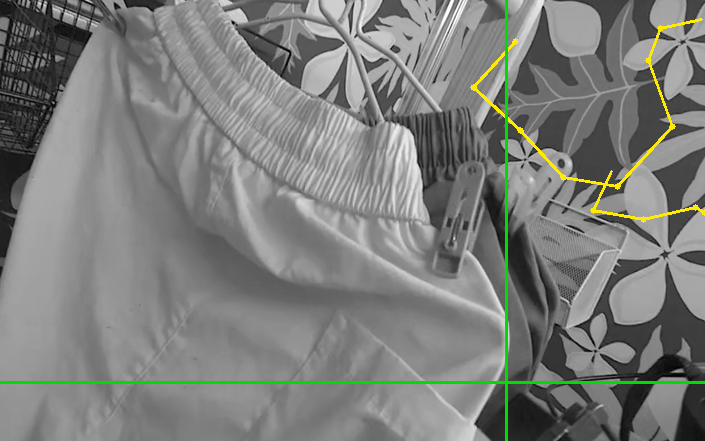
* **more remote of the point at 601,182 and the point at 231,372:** point at 601,182
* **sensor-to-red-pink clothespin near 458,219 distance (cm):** 23.6
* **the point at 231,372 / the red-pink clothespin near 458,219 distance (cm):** 14.9
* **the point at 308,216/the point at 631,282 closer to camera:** point at 308,216
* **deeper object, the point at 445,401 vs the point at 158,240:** point at 158,240
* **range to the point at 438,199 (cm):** 26.1
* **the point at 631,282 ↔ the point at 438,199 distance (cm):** 61.6
